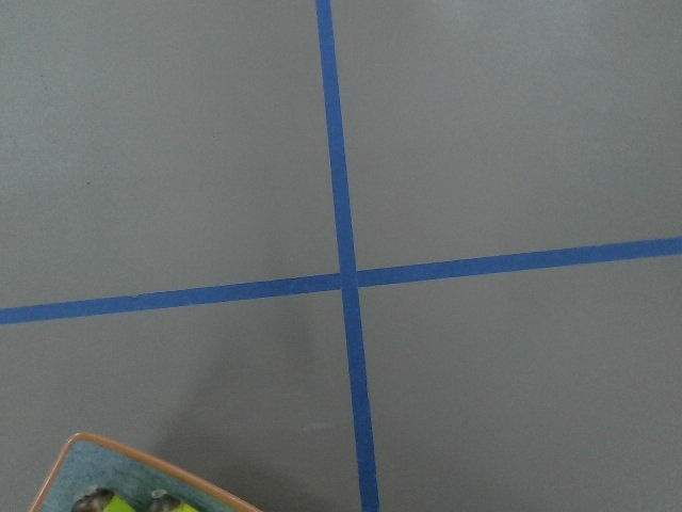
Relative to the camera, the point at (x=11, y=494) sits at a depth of 11 inches.
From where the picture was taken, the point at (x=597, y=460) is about 11 inches away.
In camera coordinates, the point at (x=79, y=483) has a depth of 9 inches.
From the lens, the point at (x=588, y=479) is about 10 inches away.
